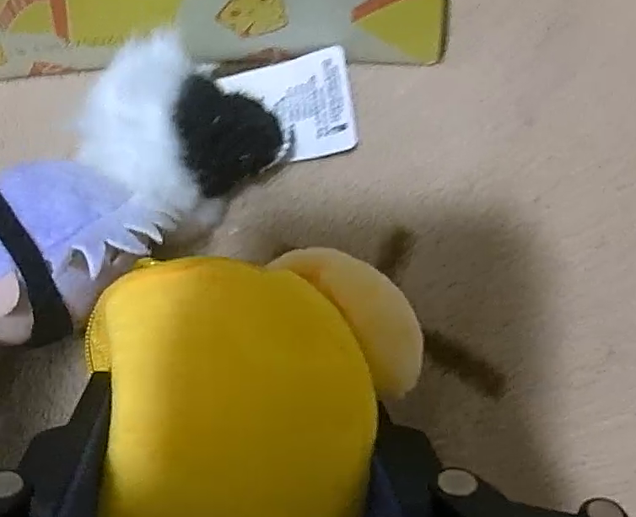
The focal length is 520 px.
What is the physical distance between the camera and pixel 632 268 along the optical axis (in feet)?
0.47

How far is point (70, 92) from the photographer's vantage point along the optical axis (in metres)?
0.20

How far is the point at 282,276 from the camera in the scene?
10.4 cm

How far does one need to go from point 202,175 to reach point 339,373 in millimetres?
74

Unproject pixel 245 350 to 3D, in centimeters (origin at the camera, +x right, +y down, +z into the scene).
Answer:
(-1.3, 1.7, 9.2)

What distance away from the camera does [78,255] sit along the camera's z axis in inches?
4.47

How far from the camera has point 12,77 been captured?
0.20 meters

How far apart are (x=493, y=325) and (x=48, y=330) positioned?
12.2 cm

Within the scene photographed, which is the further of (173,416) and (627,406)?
(627,406)

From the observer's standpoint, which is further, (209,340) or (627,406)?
(627,406)

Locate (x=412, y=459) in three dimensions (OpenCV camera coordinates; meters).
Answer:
(0.019, 0.037, 0.091)

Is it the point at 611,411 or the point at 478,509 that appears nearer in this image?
the point at 478,509

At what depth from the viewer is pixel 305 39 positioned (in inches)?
6.70

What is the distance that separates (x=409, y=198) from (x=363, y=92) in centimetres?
4.4

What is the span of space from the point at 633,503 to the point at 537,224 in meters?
0.09

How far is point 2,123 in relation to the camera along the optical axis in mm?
196

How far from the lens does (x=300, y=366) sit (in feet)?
0.31

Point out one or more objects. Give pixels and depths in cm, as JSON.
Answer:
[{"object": "paper tag", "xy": [310, 109], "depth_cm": 17.0}, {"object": "round yellow plush", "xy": [230, 433], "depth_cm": 8.7}]
